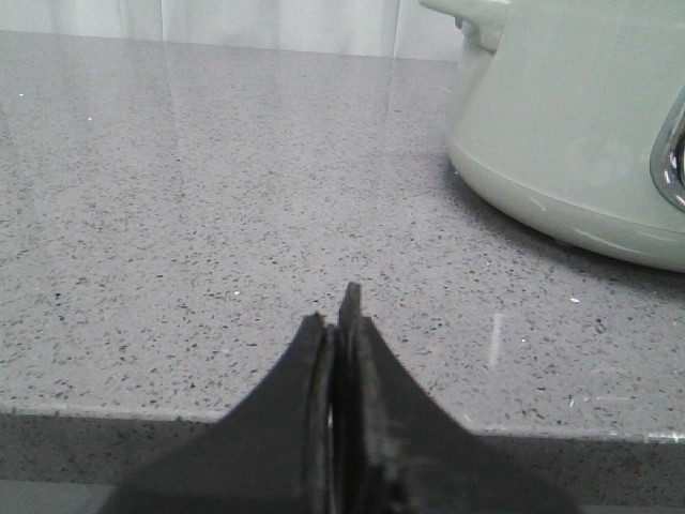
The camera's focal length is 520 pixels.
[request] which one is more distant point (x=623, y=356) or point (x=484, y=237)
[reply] point (x=484, y=237)
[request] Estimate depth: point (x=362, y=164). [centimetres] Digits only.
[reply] 38.7
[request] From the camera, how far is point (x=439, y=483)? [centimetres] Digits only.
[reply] 5.8
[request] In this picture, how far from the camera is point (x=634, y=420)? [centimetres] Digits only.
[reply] 18.9
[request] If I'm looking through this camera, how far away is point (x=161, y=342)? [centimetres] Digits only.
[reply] 21.0
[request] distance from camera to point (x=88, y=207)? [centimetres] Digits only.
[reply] 30.4
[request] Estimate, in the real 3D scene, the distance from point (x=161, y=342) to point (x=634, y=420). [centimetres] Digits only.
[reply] 17.9
